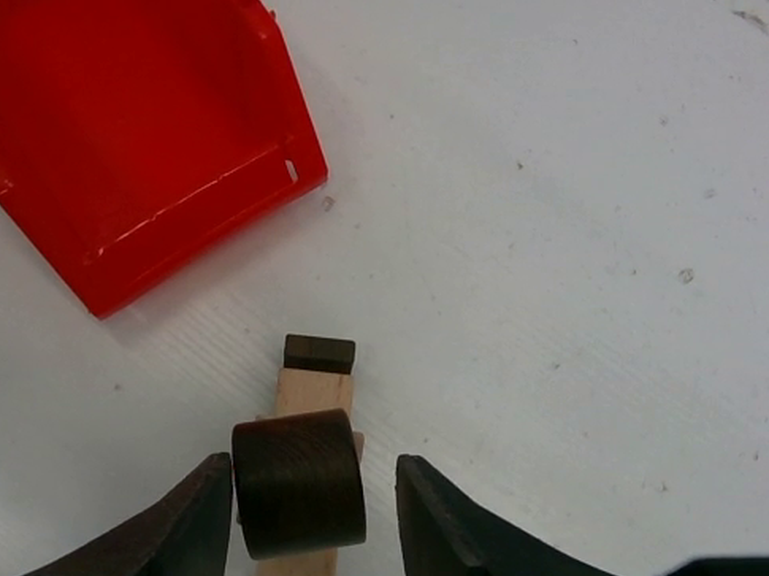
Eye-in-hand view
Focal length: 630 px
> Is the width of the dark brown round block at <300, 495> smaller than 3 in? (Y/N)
Y.
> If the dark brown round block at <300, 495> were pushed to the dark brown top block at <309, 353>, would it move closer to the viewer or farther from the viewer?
farther
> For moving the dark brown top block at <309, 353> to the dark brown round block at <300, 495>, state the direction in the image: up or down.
down
